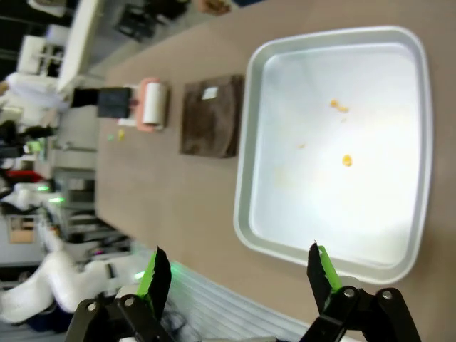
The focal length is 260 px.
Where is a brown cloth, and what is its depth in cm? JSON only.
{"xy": [209, 119], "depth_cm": 52.1}
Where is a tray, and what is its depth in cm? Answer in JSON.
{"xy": [300, 196], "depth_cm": 39.5}
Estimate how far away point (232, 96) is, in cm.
47.5
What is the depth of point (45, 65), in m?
3.784
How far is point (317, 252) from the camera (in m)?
0.121
